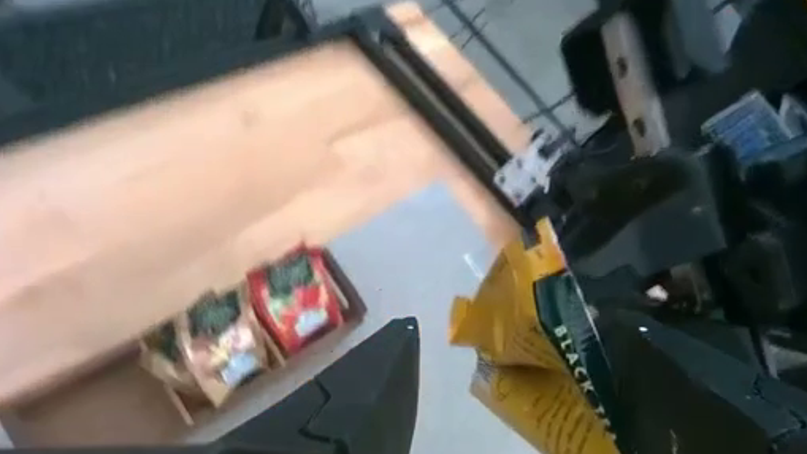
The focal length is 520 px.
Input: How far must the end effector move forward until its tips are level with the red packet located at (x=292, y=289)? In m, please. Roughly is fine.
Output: 0.29
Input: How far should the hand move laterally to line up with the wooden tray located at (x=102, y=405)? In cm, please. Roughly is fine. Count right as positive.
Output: -27
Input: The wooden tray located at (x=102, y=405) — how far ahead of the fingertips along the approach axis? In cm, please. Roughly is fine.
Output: 20
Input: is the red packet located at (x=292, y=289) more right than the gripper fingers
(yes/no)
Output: No
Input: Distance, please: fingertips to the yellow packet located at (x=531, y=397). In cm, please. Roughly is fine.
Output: 2
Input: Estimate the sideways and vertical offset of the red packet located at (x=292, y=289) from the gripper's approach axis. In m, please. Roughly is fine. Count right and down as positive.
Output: (-0.15, 0.13)
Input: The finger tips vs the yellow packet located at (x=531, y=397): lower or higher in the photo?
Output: Higher
